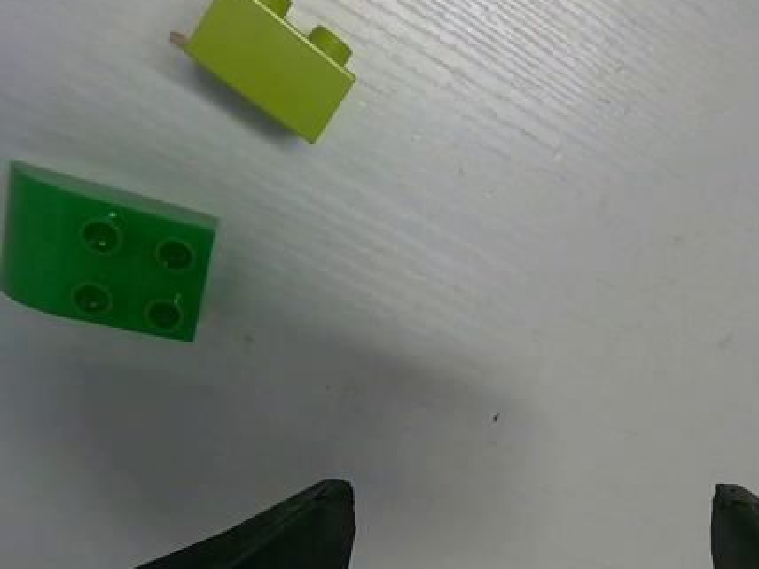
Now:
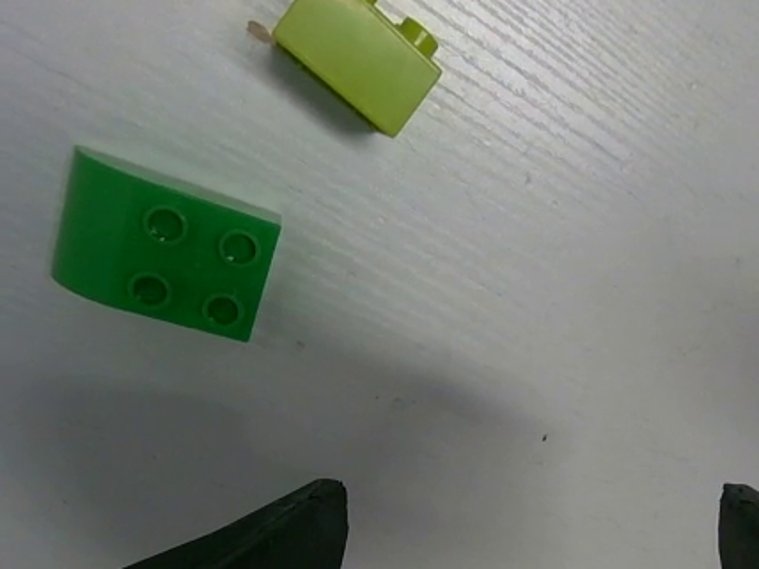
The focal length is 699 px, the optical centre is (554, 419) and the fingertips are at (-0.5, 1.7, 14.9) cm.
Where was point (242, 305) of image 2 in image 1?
[182, 309]
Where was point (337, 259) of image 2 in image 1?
[278, 257]
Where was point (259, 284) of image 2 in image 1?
[198, 288]
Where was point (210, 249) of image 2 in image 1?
[146, 256]
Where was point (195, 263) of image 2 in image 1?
[134, 271]
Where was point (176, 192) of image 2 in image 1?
[109, 204]
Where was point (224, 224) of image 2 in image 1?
[158, 232]
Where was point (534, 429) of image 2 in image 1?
[486, 410]
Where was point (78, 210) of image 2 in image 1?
[18, 224]
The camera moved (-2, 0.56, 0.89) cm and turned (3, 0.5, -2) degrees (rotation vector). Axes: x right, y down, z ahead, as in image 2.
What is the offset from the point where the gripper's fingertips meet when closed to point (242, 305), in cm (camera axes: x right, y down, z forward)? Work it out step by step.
In image 1: (182, 309)
Lens distortion: small
Without the rotation = (182, 309) rotated by (-3, -0.5, 2) degrees = (180, 333)
Disparity in x = 180 - 242 = -62 px
Pixels from centre = 180 - 554 = -374 px
Depth = (focal length * move right - pixels from centre * move ahead) / disparity = (699 * (-2) - (-374) * 0.89) / (-62) = (-1398 - (-332.86)) / (-62) = -1065.14 / (-62) = 17.2 cm
Right of the camera = (x - centre x) * depth / focal length = (242 - 554) * 17.2 / 699 = -7.7 cm
Down from the camera = (y - centre y) * depth / focal length = (305 - 419) * 17.2 / 699 = -2.8 cm
Offset = (right, down, depth) - fingertips = (-7.7, -2.8, 17.2) - (-0.5, 1.7, 14.9) = (-7.2, -4.5, 2.3) cm
If I closed now, would that point be between the fingertips? no
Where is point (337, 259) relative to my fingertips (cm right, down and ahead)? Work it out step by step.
In image 1: (278, 257)
Lens distortion: small
Without the rotation = (278, 257) rotated by (-3, -0.5, 2) degrees = (279, 285)
Disparity in x = 279 - 337 = -58 px
Pixels from centre = 279 - 554 = -275 px
Depth = (focal length * move right - pixels from centre * move ahead) / disparity = (699 * (-2) - (-275) * 0.89) / (-58) = (-1398 - (-244.75)) / (-58) = -1153.25 / (-58) = 19.9 cm
Right of the camera = (x - centre x) * depth / focal length = (337 - 554) * 19.9 / 699 = -6.2 cm
Down from the camera = (y - centre y) * depth / focal length = (259 - 419) * 19.9 / 699 = -4.6 cm
Offset = (right, down, depth) - fingertips = (-6.2, -4.6, 19.9) - (-0.5, 1.7, 14.9) = (-5.7, -6.3, 5.0) cm
If I closed now, would that point be between the fingertips? no
